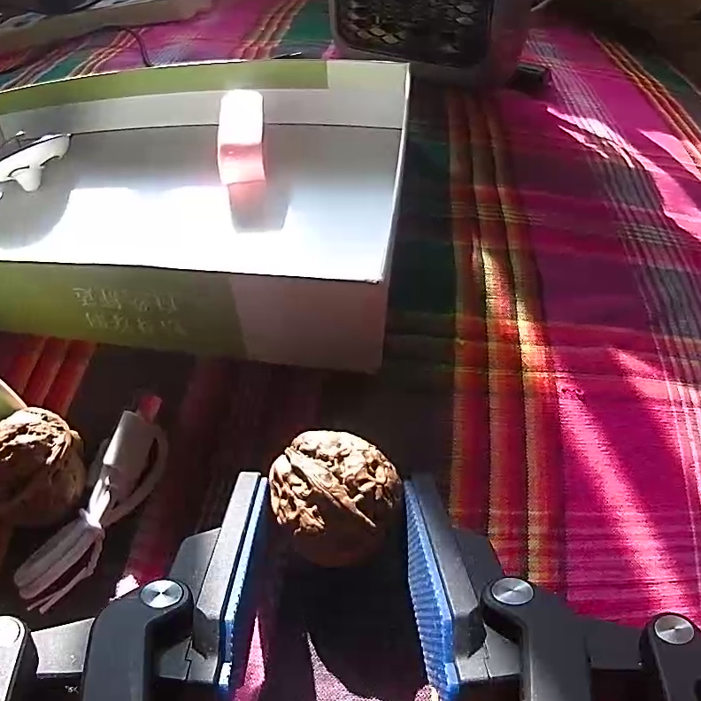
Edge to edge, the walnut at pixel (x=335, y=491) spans 3 centimetres.
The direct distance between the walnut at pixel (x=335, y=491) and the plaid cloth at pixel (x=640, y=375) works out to 11 centimetres.
